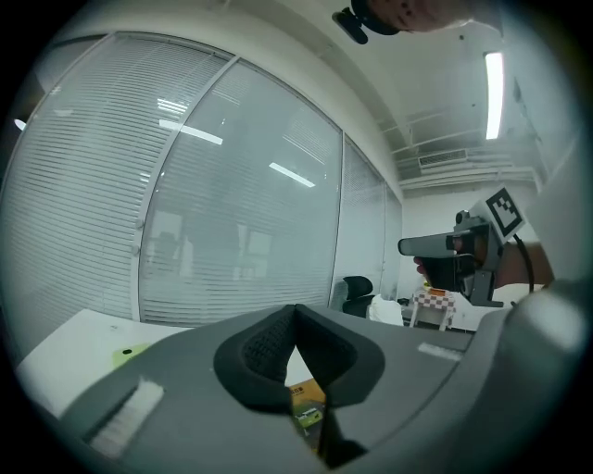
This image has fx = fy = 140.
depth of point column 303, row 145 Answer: 819 millimetres
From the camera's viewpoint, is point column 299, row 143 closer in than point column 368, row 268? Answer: yep
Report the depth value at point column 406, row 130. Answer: 1639 millimetres
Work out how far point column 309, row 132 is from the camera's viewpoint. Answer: 860 millimetres
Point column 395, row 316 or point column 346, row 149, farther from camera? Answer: point column 346, row 149
